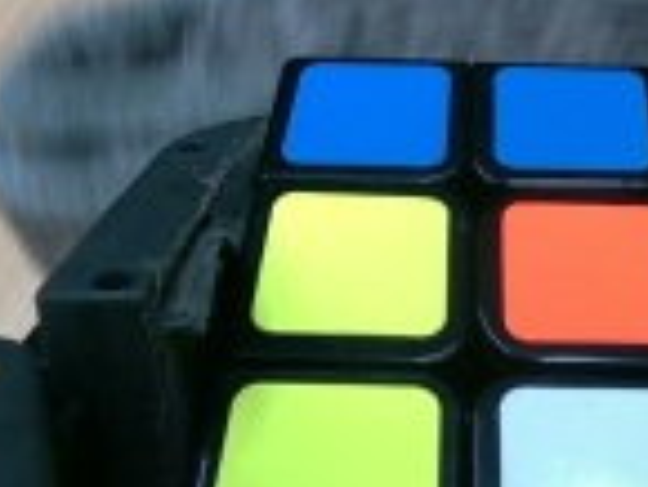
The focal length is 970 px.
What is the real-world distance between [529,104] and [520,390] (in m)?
0.03

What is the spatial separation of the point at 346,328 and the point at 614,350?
22mm

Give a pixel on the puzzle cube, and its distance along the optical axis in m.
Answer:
(601, 323), 0.077 m

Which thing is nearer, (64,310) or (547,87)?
(64,310)

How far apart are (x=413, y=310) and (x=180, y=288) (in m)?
0.02

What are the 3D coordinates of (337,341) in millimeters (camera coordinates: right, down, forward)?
(1, 8, 80)

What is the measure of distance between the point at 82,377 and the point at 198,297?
10 millimetres

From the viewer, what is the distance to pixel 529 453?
0.232 feet

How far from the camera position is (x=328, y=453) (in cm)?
7.4

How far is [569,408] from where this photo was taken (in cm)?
7.3

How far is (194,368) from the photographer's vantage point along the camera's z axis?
0.262 ft

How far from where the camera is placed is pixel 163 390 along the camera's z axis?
0.08 meters

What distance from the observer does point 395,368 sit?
78 millimetres

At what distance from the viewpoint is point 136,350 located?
0.245ft

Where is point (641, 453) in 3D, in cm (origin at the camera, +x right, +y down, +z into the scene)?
(2.3, 1.6, 6.9)

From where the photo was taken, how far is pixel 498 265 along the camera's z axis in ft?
0.27
